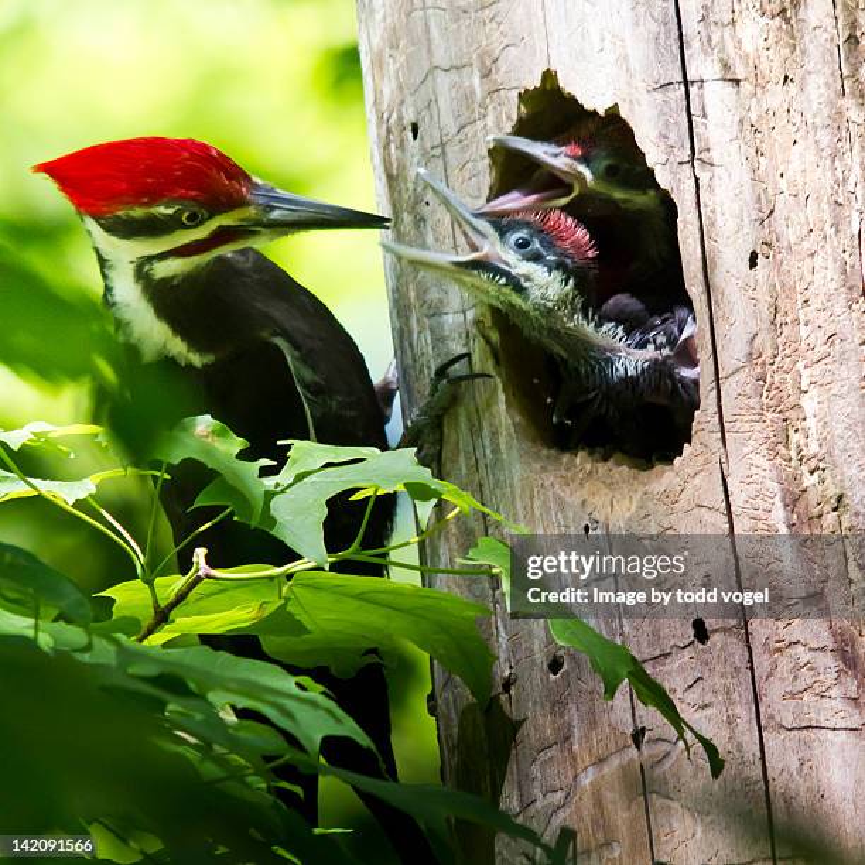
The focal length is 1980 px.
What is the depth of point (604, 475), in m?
0.638
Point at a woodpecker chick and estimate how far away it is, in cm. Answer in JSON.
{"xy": [558, 308], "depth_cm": 74.2}
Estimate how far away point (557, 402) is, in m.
0.745
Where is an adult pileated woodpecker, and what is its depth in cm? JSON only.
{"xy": [232, 346], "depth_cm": 75.7}
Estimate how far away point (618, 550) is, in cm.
62.1
